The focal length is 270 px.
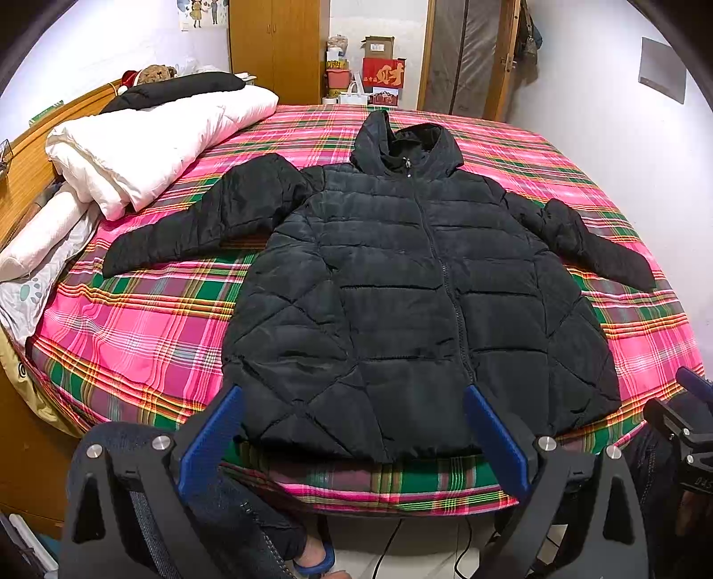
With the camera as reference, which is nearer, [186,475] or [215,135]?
[186,475]

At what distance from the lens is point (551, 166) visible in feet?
2.26

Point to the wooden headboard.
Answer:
(27,169)

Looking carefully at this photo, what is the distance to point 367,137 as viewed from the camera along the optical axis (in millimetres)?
533

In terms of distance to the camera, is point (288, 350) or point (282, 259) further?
point (282, 259)

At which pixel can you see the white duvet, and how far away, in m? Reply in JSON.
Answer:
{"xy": [156, 134], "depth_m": 0.476}

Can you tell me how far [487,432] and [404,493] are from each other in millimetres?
181

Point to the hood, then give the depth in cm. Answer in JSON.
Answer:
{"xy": [403, 143], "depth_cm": 53.5}

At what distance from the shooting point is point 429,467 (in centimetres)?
22.0

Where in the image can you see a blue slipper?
(318, 569)

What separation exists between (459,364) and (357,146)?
0.50m

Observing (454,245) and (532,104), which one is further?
(532,104)

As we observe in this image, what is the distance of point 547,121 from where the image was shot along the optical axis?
140.5 cm

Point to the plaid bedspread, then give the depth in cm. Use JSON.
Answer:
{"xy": [147, 339], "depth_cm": 28.8}

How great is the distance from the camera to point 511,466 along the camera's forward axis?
6.4cm

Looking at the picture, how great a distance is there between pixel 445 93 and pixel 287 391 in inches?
132.88

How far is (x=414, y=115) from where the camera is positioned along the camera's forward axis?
99.9 centimetres

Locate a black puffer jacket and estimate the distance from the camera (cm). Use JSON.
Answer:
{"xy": [401, 303], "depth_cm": 29.5}

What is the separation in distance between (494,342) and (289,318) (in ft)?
0.73

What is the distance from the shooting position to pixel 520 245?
376 millimetres

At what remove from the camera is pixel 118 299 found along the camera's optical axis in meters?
0.33

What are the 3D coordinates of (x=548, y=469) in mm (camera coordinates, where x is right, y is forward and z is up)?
(56, 52, -47)

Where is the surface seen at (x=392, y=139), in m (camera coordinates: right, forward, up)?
(0.098, 0.565, 0.401)
